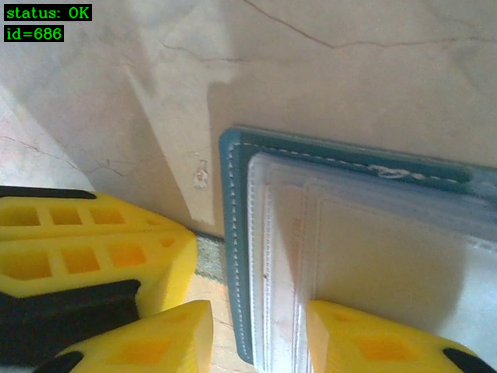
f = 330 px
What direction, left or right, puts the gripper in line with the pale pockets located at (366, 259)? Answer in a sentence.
The lateral correction needed for the pale pockets located at (366, 259) is to the right.
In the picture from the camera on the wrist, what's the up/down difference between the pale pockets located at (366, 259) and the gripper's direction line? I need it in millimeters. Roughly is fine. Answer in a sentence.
The vertical component of the pale pockets located at (366, 259)'s offset from the gripper axis, in the wrist image, is 25 mm up.
